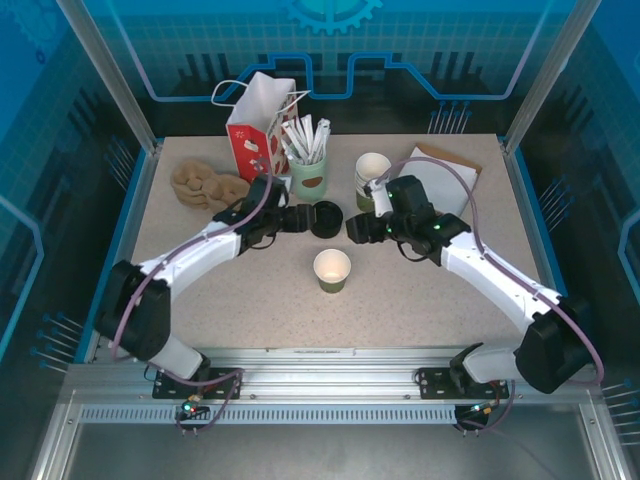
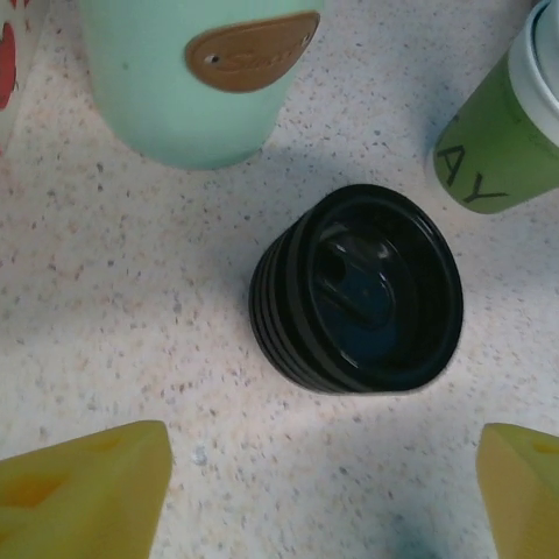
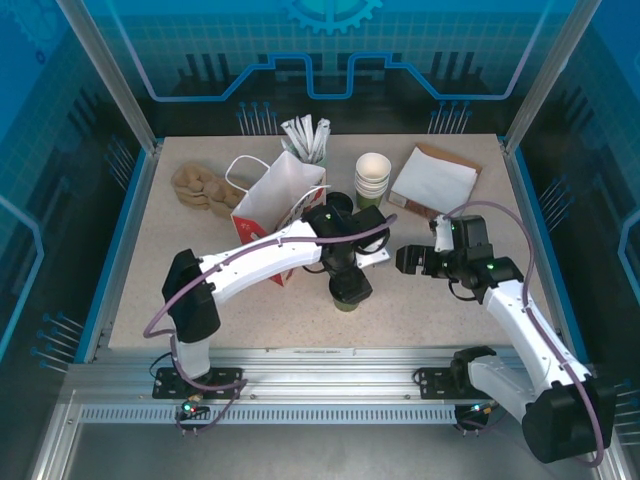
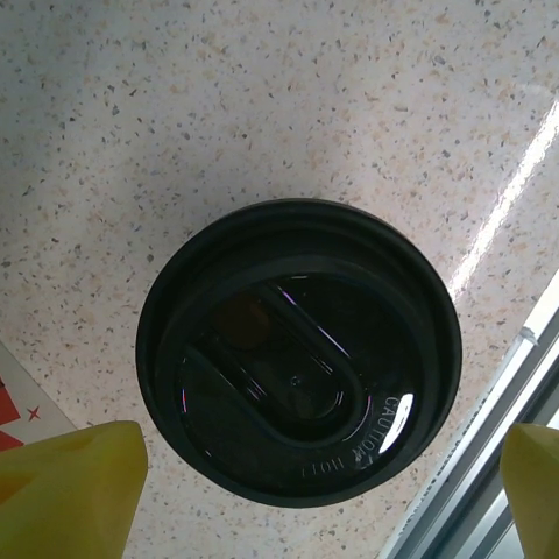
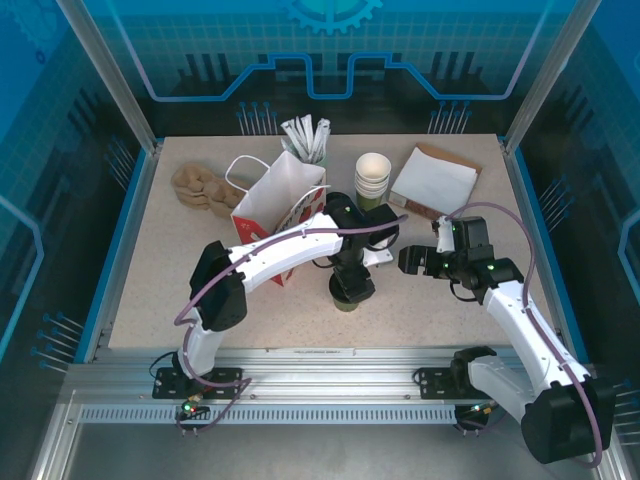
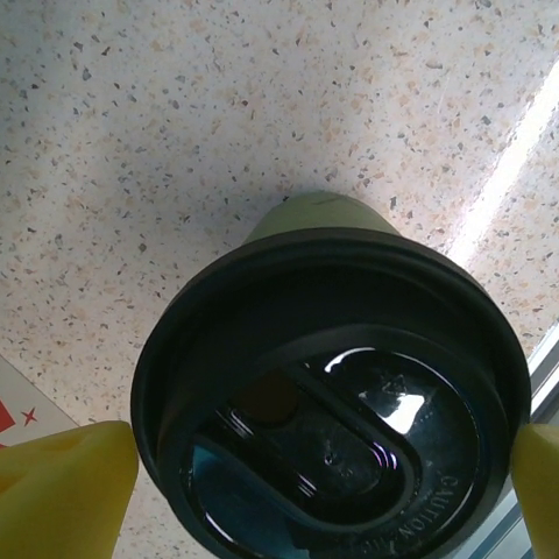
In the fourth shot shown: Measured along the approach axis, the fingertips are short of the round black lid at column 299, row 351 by 0.9 inches.
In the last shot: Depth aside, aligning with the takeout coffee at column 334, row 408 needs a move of 0.1 inches to the right and 0.5 inches up.
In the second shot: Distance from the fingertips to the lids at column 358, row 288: 4.6 inches.
